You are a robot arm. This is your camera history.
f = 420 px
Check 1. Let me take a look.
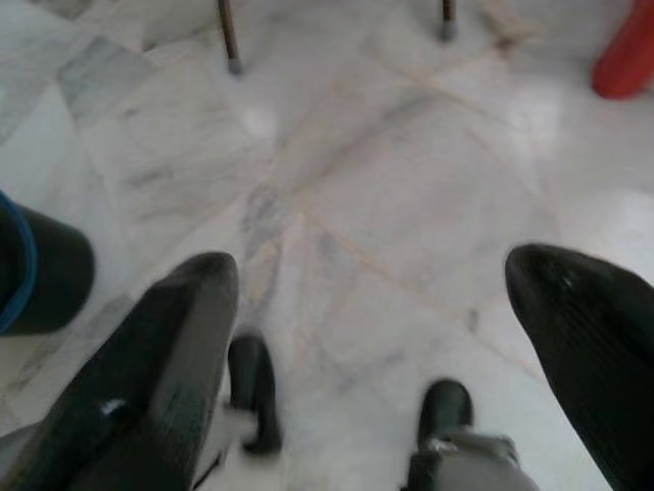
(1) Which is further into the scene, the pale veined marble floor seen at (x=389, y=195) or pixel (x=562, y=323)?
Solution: the pale veined marble floor seen at (x=389, y=195)
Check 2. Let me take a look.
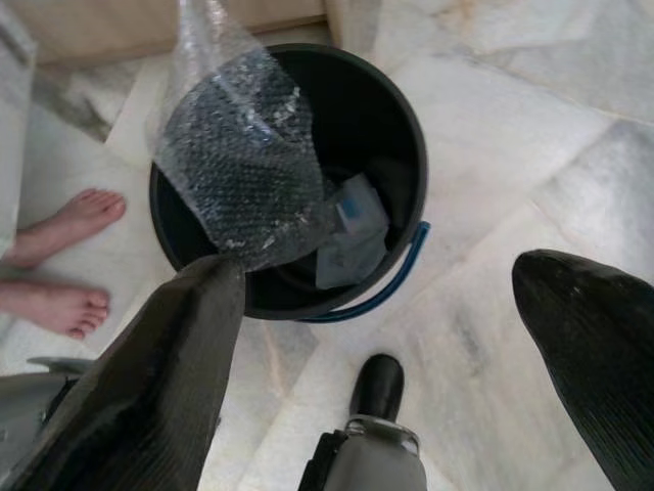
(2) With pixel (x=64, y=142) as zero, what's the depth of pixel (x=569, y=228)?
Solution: approximately -7.3 in
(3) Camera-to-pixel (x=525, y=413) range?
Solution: approximately 23.0 in
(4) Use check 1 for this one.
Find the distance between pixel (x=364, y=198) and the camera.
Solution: approximately 26.6 in
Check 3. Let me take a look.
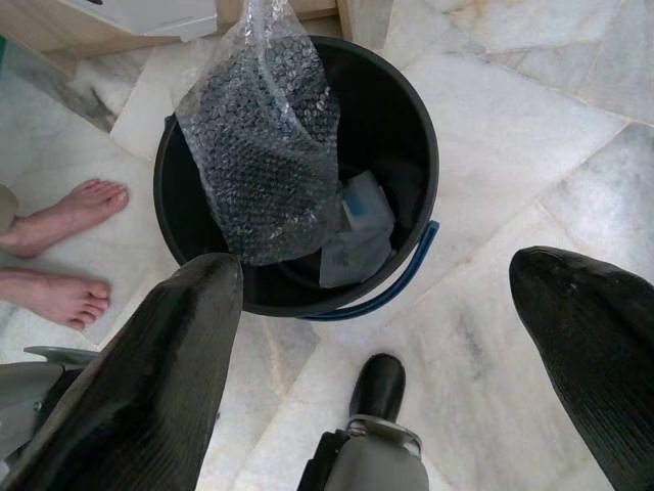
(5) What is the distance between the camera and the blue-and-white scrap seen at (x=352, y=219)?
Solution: approximately 24.8 in
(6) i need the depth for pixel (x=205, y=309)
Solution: approximately 2.9 in
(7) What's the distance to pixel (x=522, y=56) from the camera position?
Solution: approximately 26.4 in
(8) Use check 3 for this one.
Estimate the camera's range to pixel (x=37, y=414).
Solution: approximately 11.9 in
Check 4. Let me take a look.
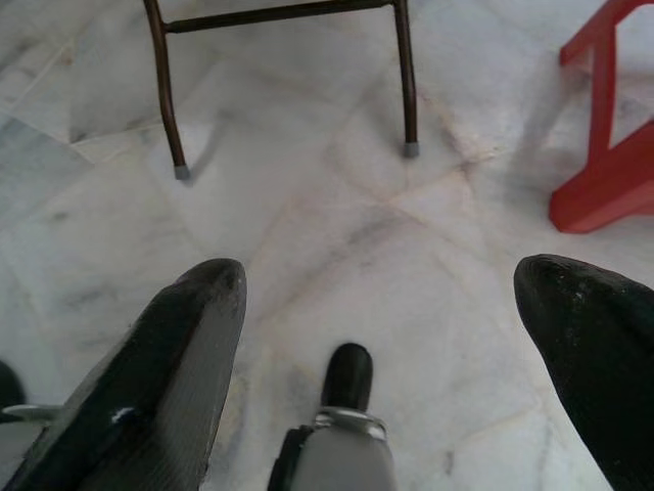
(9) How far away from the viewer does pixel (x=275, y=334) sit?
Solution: approximately 26.4 in
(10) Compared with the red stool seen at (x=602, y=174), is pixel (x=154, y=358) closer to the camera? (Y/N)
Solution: Y
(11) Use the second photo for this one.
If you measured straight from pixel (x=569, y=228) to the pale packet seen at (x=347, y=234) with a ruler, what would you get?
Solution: approximately 13.3 in
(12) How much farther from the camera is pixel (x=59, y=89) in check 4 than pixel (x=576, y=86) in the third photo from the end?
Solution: 7.1 in
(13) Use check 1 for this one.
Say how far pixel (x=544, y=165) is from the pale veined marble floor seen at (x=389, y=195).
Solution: approximately 9.5 in
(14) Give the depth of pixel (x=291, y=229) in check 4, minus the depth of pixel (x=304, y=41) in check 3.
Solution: 11.6 in
